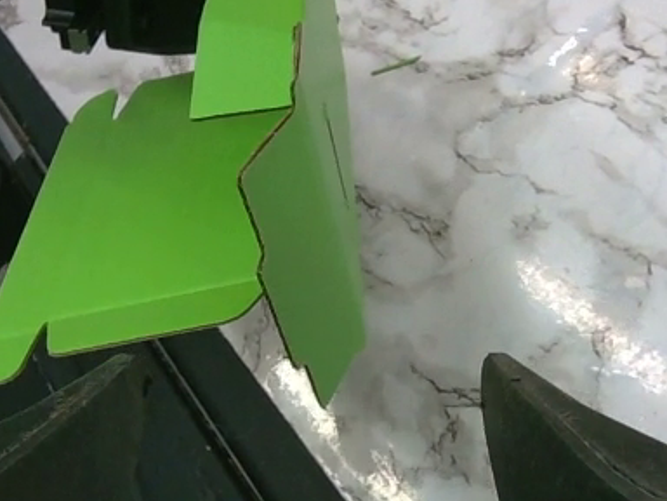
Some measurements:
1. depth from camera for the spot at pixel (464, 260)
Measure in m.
0.310
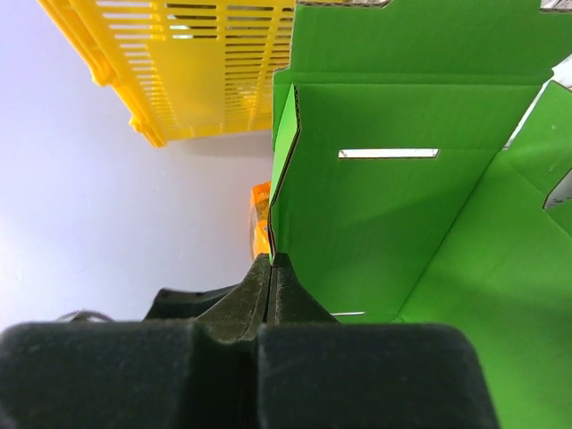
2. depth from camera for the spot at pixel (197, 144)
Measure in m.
0.702
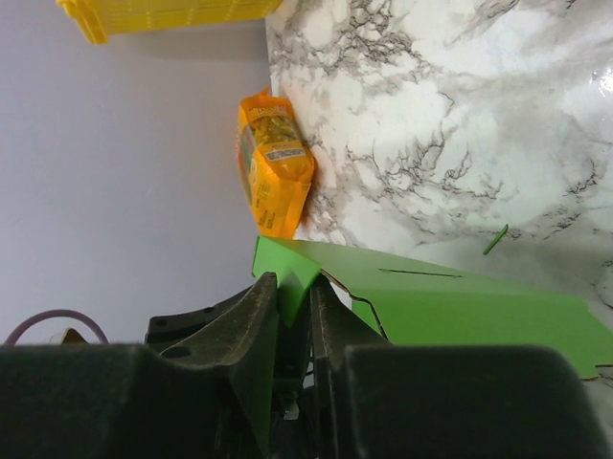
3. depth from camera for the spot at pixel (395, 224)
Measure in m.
0.335
